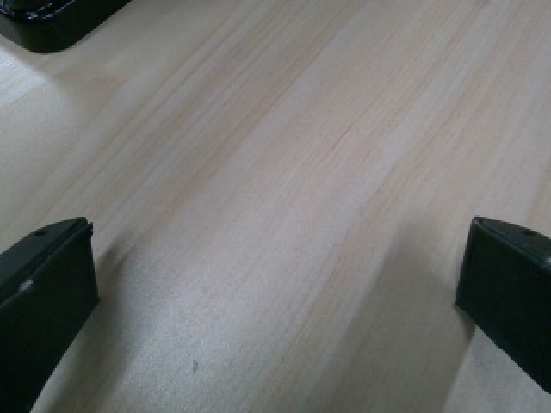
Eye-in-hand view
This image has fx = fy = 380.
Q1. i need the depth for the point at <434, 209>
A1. About 11.4 centimeters

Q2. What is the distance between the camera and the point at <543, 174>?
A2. About 12.2 centimeters

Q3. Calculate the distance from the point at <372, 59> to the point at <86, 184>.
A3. About 10.8 centimeters

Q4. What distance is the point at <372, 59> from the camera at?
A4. About 14.0 centimeters

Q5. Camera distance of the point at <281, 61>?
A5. About 13.5 centimeters

